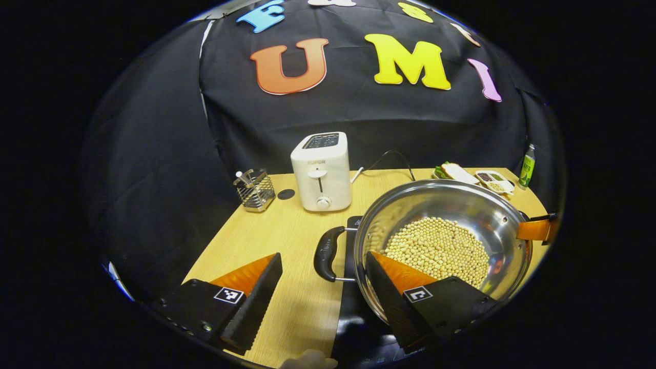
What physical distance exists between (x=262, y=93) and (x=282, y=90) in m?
0.082

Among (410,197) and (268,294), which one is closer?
(268,294)

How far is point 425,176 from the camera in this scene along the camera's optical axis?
0.474 m

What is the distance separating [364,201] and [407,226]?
0.173 m

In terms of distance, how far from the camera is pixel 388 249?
8.08 inches

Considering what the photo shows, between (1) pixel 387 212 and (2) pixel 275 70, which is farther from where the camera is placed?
(2) pixel 275 70

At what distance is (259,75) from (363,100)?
41.8 cm

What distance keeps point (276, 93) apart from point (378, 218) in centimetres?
59.2

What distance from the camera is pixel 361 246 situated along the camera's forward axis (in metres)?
0.153

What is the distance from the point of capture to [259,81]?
471 millimetres

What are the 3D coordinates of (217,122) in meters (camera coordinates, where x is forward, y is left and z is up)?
(0.540, 0.474, 0.311)

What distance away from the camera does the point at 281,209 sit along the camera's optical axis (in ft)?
1.322

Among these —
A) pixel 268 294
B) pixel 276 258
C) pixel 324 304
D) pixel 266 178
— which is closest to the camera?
pixel 268 294

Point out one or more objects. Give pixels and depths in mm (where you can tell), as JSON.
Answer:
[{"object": "white toaster", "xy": [322, 171], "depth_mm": 318}, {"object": "wire rack", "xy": [254, 189]}]

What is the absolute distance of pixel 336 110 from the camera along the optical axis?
20.70 inches

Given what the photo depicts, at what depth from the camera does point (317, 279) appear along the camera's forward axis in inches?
8.46

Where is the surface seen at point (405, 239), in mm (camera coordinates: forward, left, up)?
(213, -117, -91)

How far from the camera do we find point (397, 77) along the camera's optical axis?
1.435 feet
